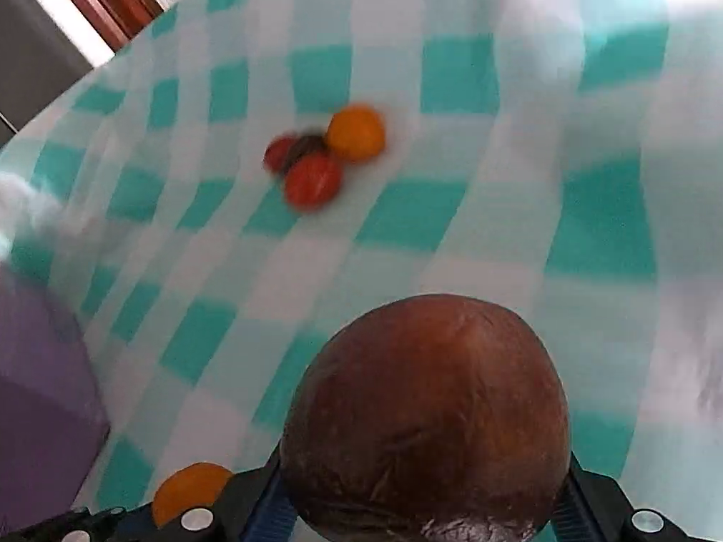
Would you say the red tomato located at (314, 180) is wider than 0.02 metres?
Yes

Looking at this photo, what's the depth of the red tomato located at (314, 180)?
0.265 metres

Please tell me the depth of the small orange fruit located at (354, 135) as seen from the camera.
0.269 metres

